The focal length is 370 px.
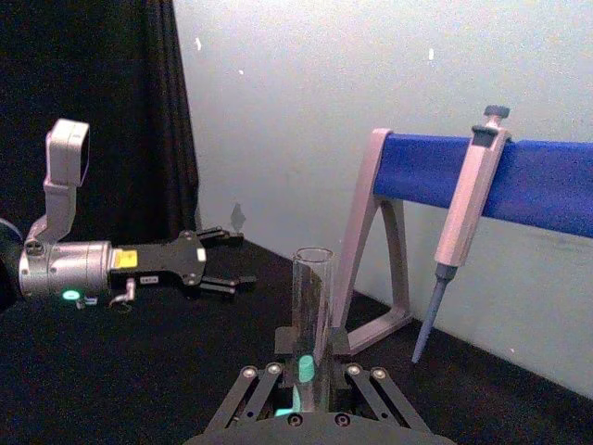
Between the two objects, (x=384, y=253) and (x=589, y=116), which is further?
(x=384, y=253)

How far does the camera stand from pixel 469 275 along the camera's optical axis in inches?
18.34

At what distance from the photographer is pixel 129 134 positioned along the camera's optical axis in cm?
91.5

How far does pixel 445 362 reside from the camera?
0.437m

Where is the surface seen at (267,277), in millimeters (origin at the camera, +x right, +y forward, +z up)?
(-50, 671, -100)

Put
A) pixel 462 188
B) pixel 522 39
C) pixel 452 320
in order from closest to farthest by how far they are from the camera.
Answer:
1. pixel 462 188
2. pixel 522 39
3. pixel 452 320

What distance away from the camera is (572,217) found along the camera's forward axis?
0.265 metres

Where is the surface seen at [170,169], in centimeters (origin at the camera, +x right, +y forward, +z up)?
(-32.5, 95.3, 14.1)

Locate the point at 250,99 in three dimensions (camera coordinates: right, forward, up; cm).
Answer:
(-9.0, 75.5, 25.5)

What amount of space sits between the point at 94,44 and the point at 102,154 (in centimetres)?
25.0

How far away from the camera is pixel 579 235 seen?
263 millimetres

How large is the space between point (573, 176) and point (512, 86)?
0.166 meters

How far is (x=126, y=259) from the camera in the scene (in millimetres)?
382

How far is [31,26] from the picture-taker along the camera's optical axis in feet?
2.460

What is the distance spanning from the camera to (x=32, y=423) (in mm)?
345

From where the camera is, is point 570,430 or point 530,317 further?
point 530,317

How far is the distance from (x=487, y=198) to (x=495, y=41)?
0.201 m

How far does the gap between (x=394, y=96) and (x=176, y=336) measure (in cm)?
43.9

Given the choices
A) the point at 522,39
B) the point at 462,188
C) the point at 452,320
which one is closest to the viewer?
the point at 462,188

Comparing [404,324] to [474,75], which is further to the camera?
[404,324]

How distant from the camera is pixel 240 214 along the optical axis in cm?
87.7

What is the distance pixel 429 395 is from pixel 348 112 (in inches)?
15.91

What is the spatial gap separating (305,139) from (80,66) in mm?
569
